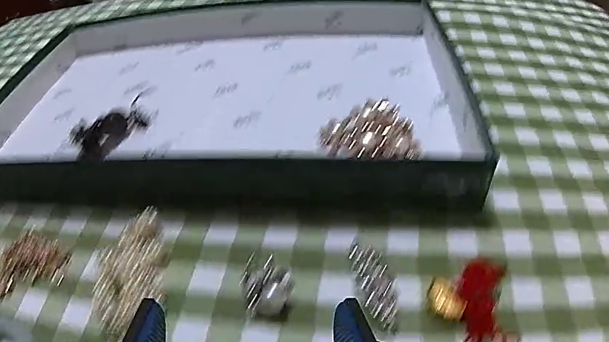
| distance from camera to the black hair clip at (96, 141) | 273 mm |
